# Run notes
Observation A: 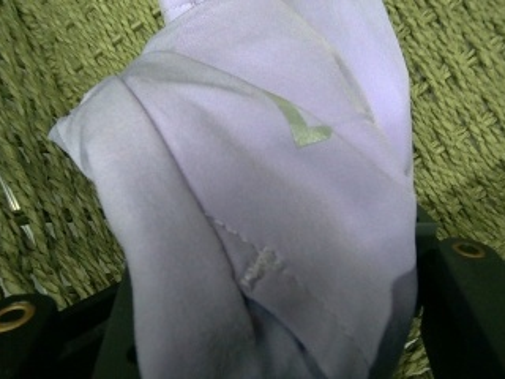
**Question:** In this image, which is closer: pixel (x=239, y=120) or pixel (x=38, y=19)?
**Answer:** Pixel (x=239, y=120) is nearer.

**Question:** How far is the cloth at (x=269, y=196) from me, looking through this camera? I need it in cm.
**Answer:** The cloth at (x=269, y=196) sits about 6.9 centimetres away.

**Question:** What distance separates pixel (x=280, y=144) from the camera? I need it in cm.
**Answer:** Depth: 7.4 centimetres.

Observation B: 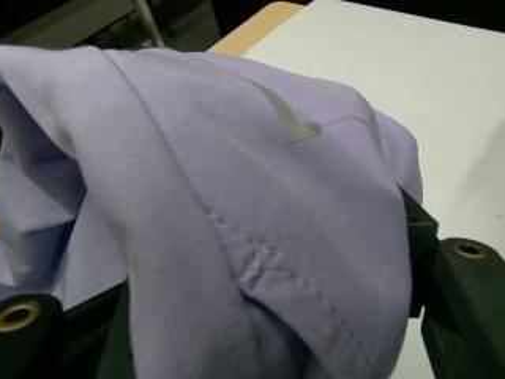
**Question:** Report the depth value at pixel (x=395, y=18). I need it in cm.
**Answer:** That's 50.2 centimetres.

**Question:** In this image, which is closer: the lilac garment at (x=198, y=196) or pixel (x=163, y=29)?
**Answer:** The lilac garment at (x=198, y=196) is closer to the camera.

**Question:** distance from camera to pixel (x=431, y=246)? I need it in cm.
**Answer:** About 8.0 centimetres from the camera.

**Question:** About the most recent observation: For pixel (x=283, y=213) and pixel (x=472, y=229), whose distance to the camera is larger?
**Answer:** That's pixel (x=472, y=229).

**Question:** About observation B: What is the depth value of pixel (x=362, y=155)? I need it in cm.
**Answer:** It's 8.2 centimetres away.

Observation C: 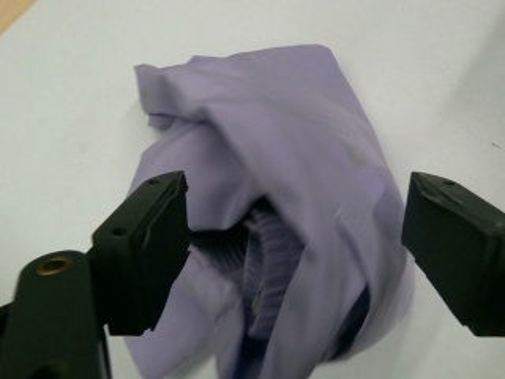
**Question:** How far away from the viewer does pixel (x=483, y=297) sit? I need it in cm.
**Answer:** Close to 6.9 centimetres.

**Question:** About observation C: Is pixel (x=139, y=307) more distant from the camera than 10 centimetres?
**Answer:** No

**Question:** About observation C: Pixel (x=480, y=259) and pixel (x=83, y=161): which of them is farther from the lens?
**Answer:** I think pixel (x=83, y=161).

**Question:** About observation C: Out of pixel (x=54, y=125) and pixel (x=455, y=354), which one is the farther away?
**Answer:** Pixel (x=54, y=125).

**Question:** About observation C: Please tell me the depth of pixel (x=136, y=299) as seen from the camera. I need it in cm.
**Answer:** The depth is 7.2 centimetres.

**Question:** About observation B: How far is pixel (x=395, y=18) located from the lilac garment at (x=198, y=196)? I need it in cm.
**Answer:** roughly 55.9 centimetres

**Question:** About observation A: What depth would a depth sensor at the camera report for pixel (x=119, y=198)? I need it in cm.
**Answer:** 6.4 centimetres, roughly.

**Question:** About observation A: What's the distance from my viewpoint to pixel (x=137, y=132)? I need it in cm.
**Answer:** 6.8 centimetres, roughly.

